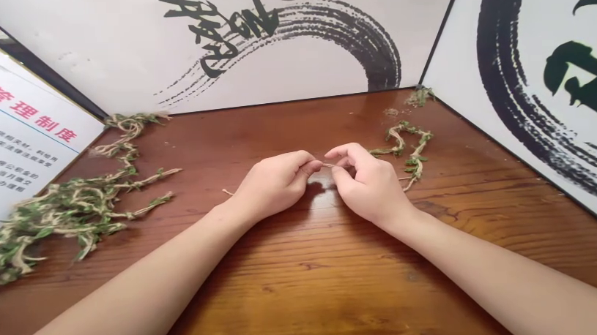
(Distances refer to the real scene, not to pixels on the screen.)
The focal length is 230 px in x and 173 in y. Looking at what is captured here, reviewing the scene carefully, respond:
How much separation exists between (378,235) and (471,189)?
15.9 centimetres

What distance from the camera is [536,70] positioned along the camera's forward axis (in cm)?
26.7

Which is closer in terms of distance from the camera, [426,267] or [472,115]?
[426,267]

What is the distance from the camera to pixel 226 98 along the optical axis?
503 mm

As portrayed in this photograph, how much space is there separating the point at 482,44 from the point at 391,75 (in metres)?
0.167

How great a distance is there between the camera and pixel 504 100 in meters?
0.321

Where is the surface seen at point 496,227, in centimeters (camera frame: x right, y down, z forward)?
(23.5, 9.4, 26.8)

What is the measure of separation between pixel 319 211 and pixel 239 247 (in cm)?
11.2

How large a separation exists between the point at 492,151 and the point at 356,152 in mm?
253

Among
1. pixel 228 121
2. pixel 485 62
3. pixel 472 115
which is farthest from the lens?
pixel 228 121

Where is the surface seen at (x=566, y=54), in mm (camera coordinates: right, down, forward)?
(296, -166, 233)

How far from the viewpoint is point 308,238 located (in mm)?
281

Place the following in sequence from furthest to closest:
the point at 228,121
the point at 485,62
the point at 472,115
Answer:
the point at 228,121, the point at 472,115, the point at 485,62

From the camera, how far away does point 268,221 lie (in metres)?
0.307

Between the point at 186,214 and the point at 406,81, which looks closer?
the point at 186,214

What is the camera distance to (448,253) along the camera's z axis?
21.0cm

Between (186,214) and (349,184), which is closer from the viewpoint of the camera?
(349,184)

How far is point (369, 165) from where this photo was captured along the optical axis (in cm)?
25.3

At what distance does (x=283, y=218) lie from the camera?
30.7cm

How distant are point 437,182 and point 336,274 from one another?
20.8cm

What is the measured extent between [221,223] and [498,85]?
17.91 inches

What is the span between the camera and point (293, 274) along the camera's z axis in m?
0.255

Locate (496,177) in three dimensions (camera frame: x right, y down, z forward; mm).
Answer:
(280, 18, 314)
